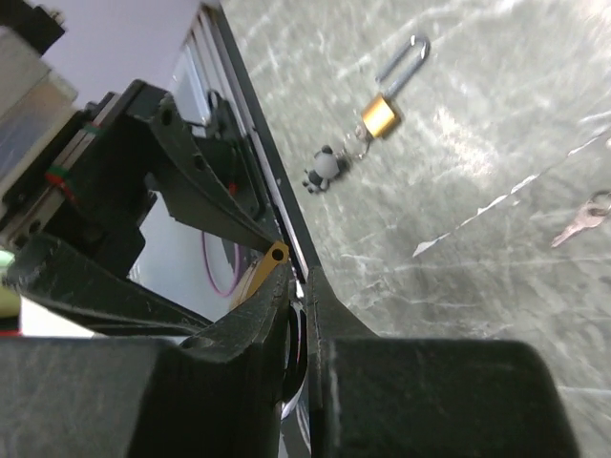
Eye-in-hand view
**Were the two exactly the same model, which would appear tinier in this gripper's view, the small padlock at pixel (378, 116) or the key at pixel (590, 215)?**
The small padlock

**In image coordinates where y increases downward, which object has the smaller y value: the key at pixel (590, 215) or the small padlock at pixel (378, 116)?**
The small padlock

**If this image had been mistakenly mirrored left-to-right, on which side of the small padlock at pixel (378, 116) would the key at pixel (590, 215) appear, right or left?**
Left

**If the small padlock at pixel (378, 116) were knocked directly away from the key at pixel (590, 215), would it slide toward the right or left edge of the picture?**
Left

